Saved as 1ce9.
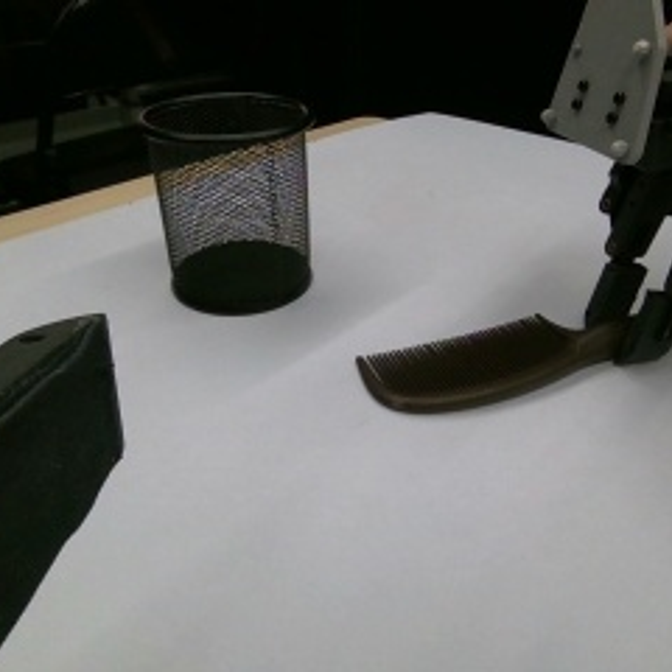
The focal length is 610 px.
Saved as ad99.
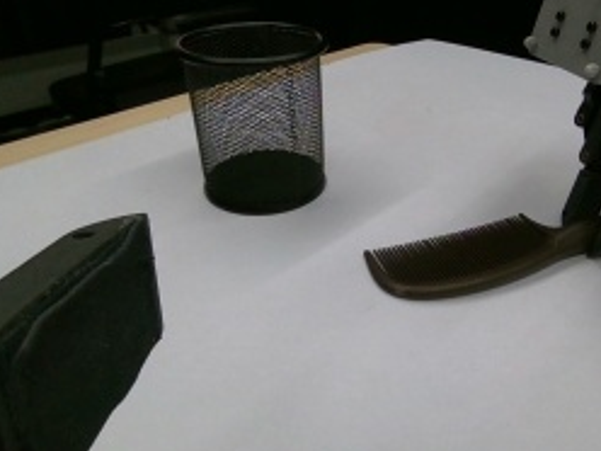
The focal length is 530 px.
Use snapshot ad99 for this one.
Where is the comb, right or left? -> right
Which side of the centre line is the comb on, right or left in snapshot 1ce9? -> right
